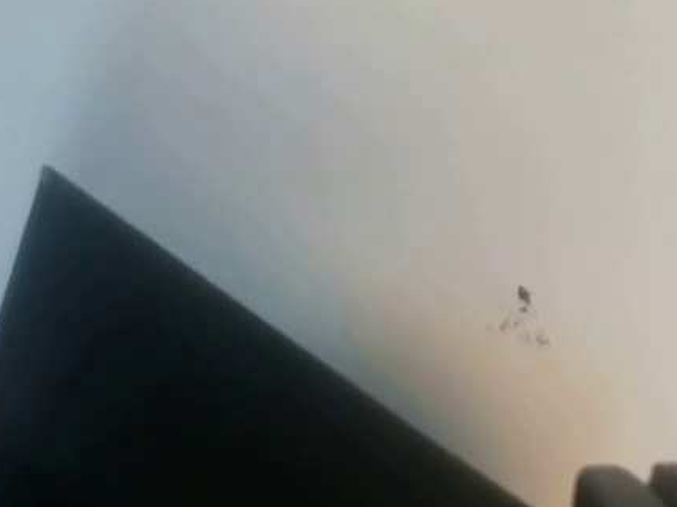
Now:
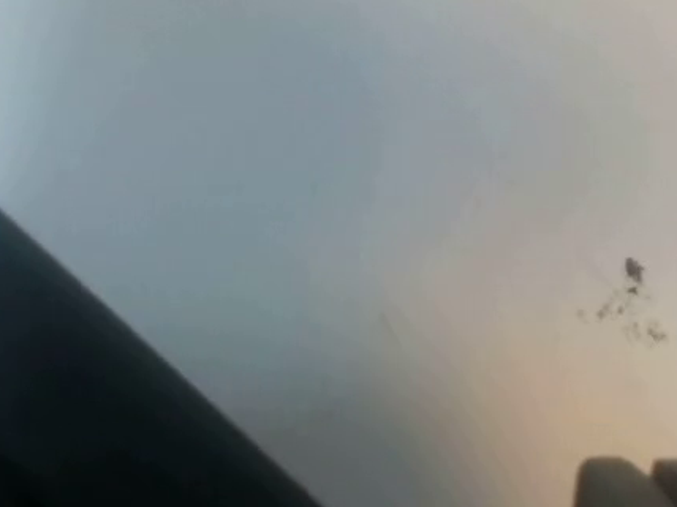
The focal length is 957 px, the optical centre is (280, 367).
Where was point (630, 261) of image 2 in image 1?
[521, 288]
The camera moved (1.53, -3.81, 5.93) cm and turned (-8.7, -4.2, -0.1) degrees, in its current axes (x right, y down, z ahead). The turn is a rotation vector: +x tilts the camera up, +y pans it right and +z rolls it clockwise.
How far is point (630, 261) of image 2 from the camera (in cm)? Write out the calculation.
Same point in image 1: (521, 288)
Lens distortion: small
Without the rotation = (521, 288) rotated by (8.7, 4.2, 0.1) degrees = (605, 136)
Shift in y = 136 - 261 = -125 px
Pixels from centre = 136 - 367 = -231 px
Depth = (focal length × move down - pixels from centre × move ahead) / shift = (957 × (-3.81) - (-231) × 5.93) / (-125) = (-3646.17 - (-1369.83)) / (-125) = -2276.34 / (-125) = 18.2 cm
